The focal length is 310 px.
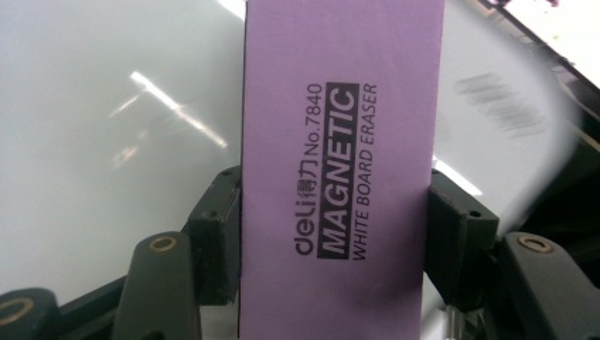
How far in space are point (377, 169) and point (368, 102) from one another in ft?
0.059

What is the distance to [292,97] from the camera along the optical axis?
83mm

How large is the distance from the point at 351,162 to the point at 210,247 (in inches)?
1.66

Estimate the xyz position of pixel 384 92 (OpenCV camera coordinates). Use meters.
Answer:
(0.023, -0.021, 0.083)

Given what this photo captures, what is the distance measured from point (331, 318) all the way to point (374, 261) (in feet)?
0.068

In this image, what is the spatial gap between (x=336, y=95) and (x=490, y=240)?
5.1 cm

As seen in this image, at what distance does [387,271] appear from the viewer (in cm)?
8.6

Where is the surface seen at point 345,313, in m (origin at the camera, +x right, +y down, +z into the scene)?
(0.013, 0.041, 0.088)

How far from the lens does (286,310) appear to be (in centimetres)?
8.8

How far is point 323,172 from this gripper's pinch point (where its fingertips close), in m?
0.029

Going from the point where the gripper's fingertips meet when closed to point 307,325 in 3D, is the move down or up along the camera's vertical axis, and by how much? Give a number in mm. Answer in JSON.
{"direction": "down", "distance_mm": 38}

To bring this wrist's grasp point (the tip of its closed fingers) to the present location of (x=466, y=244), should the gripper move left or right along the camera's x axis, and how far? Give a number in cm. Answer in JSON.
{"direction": "right", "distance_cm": 2.9}

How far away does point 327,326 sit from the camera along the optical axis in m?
0.088

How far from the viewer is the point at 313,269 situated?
87 mm

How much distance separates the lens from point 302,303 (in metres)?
0.088

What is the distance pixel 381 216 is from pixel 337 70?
0.041 m

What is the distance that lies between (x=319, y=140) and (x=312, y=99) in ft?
0.037

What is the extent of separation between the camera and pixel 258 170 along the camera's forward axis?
85mm

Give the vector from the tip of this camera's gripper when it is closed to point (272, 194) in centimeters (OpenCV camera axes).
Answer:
(-1.6, 0.0, -2.7)

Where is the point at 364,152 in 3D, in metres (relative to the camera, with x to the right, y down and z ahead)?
(0.018, -0.005, 0.084)

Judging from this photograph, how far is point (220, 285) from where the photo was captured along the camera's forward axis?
7.1 centimetres

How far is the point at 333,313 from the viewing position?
0.289ft
